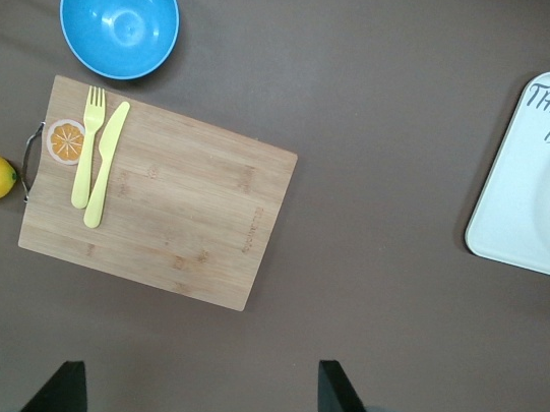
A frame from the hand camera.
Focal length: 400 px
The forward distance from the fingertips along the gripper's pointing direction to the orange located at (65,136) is 35 centimeters.
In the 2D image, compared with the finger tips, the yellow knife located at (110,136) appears higher.
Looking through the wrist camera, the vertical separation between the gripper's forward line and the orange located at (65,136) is 14 centimeters up.
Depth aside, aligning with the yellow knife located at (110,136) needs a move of 14 centimeters left and 14 centimeters up.
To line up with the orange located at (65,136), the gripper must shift left.
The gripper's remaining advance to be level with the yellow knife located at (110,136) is 36 centimeters.
